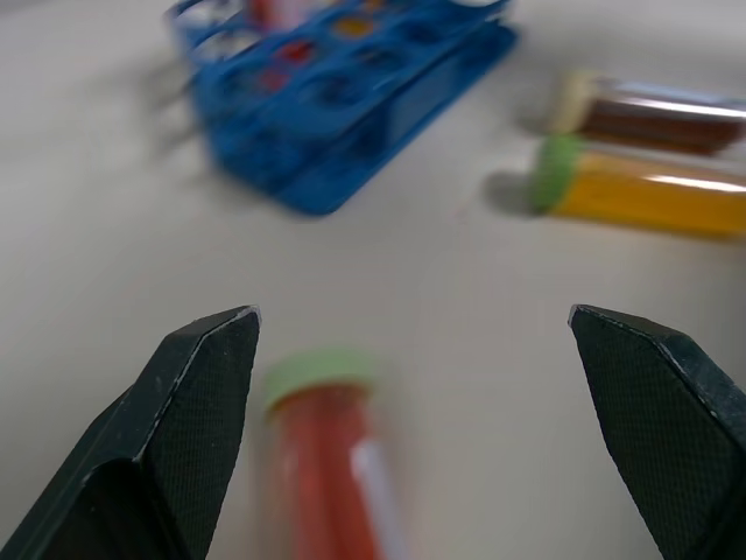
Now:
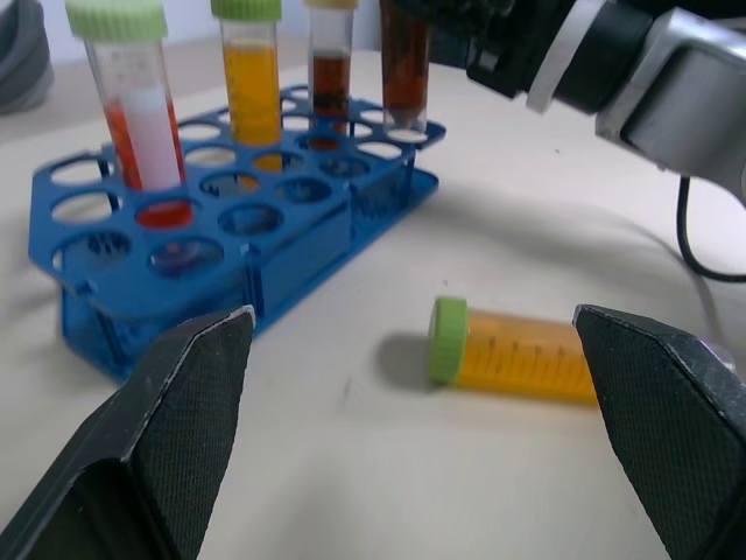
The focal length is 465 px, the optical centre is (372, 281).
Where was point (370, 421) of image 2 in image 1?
[485, 237]
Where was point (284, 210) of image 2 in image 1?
[405, 50]
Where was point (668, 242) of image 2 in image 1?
out of view
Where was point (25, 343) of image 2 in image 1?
[182, 170]
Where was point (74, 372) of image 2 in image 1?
[231, 194]
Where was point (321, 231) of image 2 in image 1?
[434, 74]
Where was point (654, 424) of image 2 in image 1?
on the gripper
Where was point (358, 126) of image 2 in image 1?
out of view
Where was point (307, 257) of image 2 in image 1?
[421, 98]
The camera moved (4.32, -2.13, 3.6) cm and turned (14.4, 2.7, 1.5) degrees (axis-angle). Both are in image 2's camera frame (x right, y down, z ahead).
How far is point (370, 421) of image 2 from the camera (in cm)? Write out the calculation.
In image 1: (485, 237)
Lens distortion: small
Corrected for the turn = (485, 237) rotated by (-14.4, -2.7, -1.5) degrees = (463, 352)
Shift in x = 463 − 370 = 93 px
Pixels from centre = 463 − 372 = 91 px
Depth = (focal length × move right − pixels from centre × move ahead) ÷ shift = (465 × 4.32 − 91 × 3.6) ÷ 93 = (2008.8 − 327.6) ÷ 93 = 1681.2 ÷ 93 = 18.1 cm
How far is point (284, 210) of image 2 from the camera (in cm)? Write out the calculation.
In image 1: (405, 50)
Lens distortion: small
Corrected for the turn = (405, 50) rotated by (-14.4, -2.7, -1.5) degrees = (377, 182)
Shift in x = 377 − 284 = 93 px
Pixels from centre = 377 − 372 = 5 px
Depth = (focal length × move right − pixels from centre × move ahead) ÷ shift = (465 × 4.32 − 5 × 3.6) ÷ 93 = (2008.8 − 18) ÷ 93 = 1990.8 ÷ 93 = 21.4 cm
